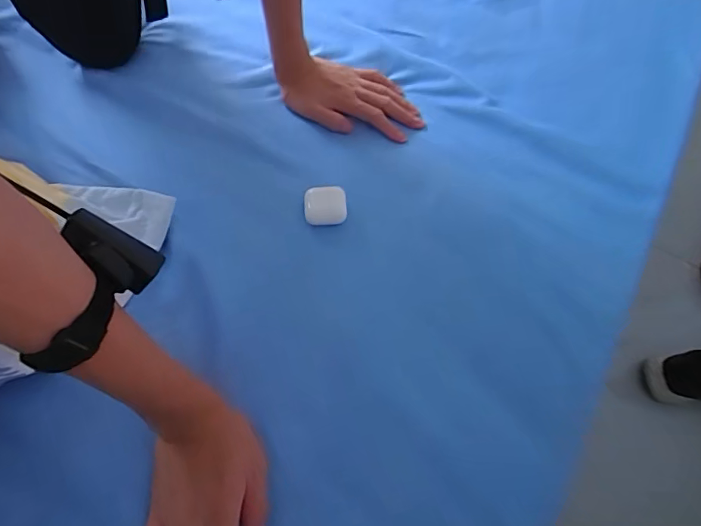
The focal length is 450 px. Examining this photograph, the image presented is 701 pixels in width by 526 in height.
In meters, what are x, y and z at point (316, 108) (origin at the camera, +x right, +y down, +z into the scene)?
(-0.040, -0.182, 0.536)

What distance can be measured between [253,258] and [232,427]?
0.171 metres

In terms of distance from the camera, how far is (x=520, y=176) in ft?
1.745

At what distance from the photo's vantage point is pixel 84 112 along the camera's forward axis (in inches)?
21.04

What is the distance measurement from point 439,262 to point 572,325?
0.140 meters

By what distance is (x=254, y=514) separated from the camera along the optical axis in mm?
358

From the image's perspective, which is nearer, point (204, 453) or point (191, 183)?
point (204, 453)

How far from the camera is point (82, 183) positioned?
475 mm

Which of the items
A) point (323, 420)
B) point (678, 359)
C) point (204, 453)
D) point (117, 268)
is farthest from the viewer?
point (678, 359)

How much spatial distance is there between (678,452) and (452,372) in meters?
0.715

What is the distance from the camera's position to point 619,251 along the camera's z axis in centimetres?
46.6

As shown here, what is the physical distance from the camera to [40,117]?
20.79 inches

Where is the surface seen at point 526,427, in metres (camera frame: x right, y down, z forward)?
(0.155, 0.145, 0.397)

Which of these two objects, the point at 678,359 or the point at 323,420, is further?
the point at 678,359

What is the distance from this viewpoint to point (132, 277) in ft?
1.053

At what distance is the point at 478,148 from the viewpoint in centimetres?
55.4

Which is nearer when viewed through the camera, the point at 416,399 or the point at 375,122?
the point at 416,399

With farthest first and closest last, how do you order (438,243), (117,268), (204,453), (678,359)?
(678,359) → (438,243) → (204,453) → (117,268)

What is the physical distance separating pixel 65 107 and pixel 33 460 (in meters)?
0.404

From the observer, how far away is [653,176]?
51.5 cm

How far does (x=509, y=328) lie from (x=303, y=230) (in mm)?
234

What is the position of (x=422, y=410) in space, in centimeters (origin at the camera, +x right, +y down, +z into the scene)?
(6.5, 13.3, 40.3)

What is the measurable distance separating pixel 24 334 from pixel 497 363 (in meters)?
0.377
